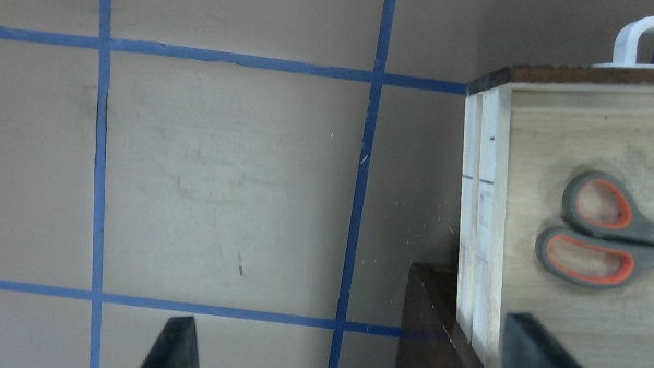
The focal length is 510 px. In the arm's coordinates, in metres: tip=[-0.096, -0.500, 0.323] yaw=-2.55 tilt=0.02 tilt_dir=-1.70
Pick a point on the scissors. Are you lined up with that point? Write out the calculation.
Scissors: pixel (608, 250)
Spot straight below the gripper: (328, 173)
Offset right in the image ≈ 0.194 m
Offset up in the image ≈ -0.040 m
Image right, in the arm's axes = (cos(yaw), sin(yaw)) = (cos(-2.55), sin(-2.55)) = (-0.830, -0.558)
Image up, in the arm's axes = (-sin(yaw), cos(yaw)) = (0.558, -0.830)
Move = offset right · image right + offset up · image up = 0.194 · (-0.830, -0.558) + (-0.040) · (0.558, -0.830) = (-0.183, -0.075) m
Target = tip + move = (-0.096, -0.500) + (-0.183, -0.075) = (-0.279, -0.575) m
Distance to move = √((-0.183)² + (-0.075)²) = 0.198 m
Lined up (within 0.02 m)? 0.198 ≥ 0.02, so no
